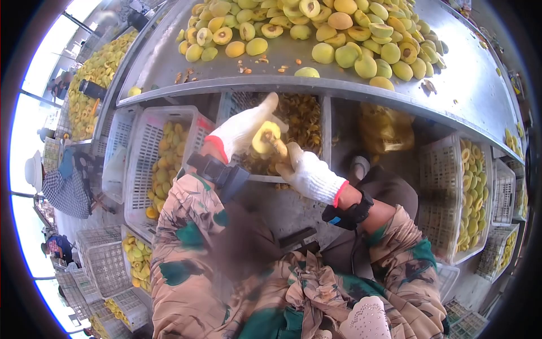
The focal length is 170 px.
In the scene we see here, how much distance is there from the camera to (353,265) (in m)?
0.33

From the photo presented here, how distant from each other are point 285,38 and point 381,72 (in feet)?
0.89

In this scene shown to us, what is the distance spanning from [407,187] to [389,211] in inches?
4.00

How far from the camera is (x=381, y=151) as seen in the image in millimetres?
589

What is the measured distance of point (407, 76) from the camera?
0.30 meters

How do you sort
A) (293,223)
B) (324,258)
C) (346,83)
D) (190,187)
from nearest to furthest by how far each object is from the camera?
(190,187)
(346,83)
(324,258)
(293,223)

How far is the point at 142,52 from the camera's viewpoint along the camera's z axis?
1.498 ft

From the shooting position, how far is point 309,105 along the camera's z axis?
695mm

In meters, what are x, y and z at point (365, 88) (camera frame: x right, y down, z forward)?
(0.177, -0.153, 0.279)

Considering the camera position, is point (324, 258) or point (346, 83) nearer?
point (346, 83)

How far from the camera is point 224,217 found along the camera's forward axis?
304mm

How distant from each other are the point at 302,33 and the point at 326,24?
73 mm

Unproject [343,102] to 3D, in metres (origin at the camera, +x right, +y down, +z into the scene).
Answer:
(0.299, -0.285, 0.683)

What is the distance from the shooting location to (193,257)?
208mm

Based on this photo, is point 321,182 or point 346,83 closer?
point 321,182

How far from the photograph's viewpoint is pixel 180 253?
19.0 centimetres

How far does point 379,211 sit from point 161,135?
35.13 inches

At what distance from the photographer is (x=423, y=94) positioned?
30.0 cm

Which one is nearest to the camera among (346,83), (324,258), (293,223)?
(346,83)

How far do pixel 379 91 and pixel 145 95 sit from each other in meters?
0.60

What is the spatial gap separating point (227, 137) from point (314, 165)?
14.5 cm

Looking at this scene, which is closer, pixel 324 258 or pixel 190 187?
pixel 190 187

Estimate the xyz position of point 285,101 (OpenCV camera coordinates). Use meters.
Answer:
(0.045, -0.289, 0.730)
